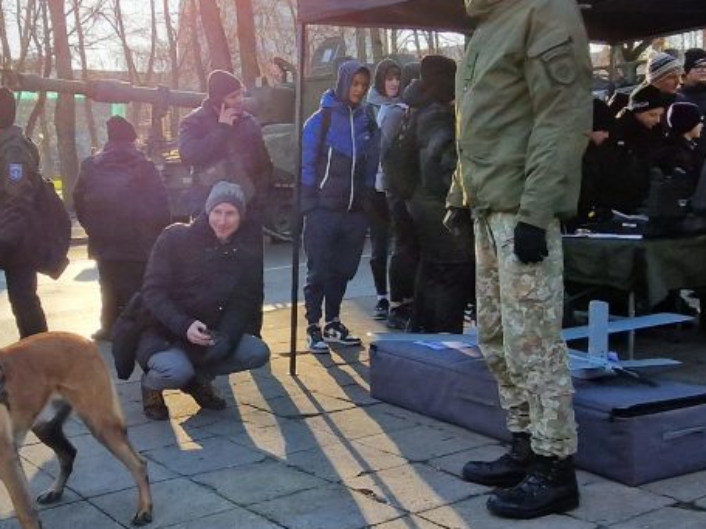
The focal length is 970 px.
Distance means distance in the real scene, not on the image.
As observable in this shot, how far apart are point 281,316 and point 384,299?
0.88m

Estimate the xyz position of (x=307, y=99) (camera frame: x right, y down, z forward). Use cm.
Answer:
(-72, -258, 1514)

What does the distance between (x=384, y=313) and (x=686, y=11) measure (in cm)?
329

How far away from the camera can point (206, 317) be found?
5.00 metres

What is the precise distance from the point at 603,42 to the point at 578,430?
5.58m

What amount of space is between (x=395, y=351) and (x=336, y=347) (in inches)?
63.6

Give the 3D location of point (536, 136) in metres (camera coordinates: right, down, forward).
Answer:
(0.63, -0.45, 3.51)

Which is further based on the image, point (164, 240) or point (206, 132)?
point (206, 132)

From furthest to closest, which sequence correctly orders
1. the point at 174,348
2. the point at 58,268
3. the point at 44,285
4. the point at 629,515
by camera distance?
the point at 44,285 > the point at 58,268 > the point at 174,348 > the point at 629,515

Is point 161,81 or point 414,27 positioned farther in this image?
point 161,81

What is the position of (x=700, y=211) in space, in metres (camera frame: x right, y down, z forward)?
(2.02, -0.32, 6.03)

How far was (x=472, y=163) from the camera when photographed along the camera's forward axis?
3746 mm

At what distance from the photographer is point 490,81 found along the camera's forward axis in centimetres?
361

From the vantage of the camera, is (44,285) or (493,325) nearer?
(493,325)

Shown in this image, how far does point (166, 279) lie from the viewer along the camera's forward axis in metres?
4.93

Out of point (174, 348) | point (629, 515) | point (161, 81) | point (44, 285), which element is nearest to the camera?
point (629, 515)

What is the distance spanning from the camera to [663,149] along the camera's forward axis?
21.2 feet

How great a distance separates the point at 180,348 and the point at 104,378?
1255mm

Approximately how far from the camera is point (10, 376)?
335cm

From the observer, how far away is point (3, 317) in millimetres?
8443

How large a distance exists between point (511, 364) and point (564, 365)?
184 mm

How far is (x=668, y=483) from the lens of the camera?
159 inches

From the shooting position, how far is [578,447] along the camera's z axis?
164 inches
